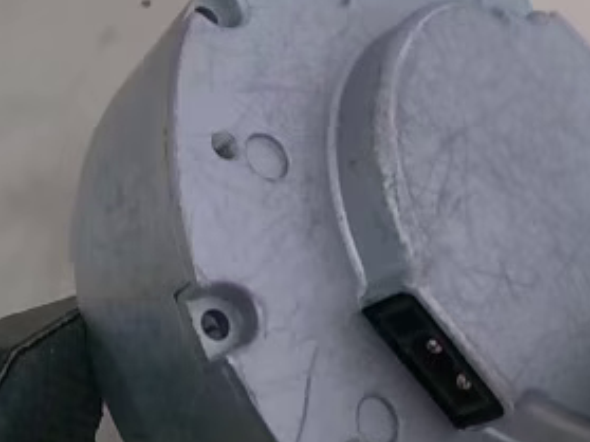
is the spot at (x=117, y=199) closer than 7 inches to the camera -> Yep
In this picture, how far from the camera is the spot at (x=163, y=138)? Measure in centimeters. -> About 8.2 centimeters
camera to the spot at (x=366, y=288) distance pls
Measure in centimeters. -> About 8.4 centimeters
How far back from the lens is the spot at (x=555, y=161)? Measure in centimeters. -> About 10.6 centimeters
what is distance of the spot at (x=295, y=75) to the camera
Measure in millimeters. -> About 93 millimeters
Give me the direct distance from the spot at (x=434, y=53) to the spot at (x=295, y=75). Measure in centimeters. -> About 1.8 centimeters
